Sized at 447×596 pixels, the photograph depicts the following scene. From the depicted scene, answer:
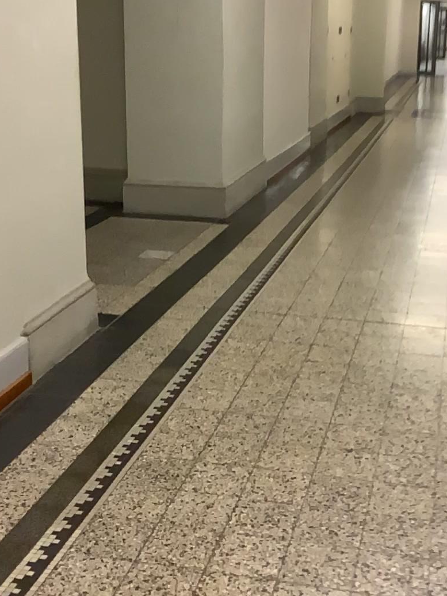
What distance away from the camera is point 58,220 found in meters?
4.06

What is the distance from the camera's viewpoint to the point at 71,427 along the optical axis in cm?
344

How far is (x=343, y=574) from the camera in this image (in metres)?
2.55

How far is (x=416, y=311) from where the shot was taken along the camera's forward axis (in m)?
4.68

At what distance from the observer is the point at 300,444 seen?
330 centimetres

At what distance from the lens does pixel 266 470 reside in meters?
3.12

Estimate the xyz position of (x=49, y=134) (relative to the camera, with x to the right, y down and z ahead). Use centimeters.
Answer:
(-74, -70, 392)

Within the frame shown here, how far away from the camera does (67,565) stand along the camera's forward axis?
2.61m

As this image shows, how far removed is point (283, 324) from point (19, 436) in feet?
5.16

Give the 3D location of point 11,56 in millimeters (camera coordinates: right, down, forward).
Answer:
(-816, -928, 3526)

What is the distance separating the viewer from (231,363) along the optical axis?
4.05 metres

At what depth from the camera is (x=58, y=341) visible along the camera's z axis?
412 cm

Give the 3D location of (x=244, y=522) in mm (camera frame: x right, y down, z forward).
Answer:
(64, 669, 2812)
